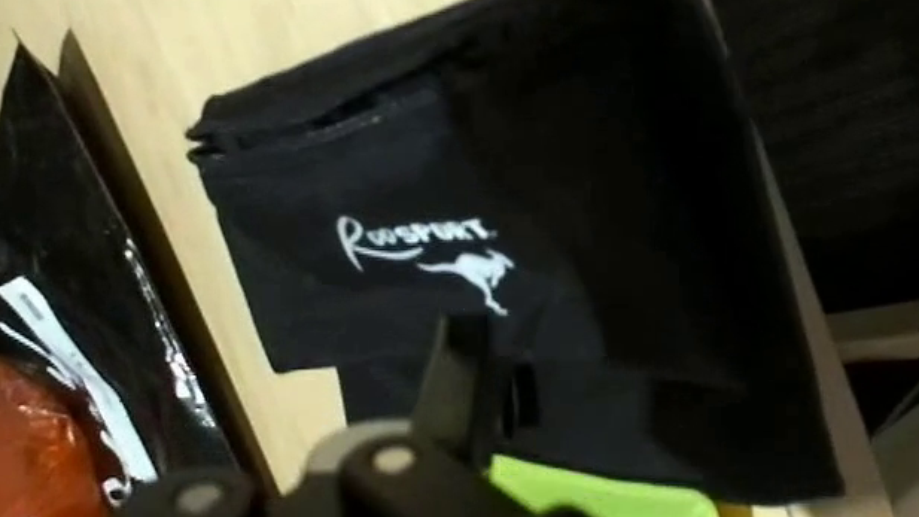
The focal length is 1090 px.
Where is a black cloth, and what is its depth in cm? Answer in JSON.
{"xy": [495, 164], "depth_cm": 19.6}
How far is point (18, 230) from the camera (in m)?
0.419
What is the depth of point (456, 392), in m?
0.135
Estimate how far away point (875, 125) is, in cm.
106.5
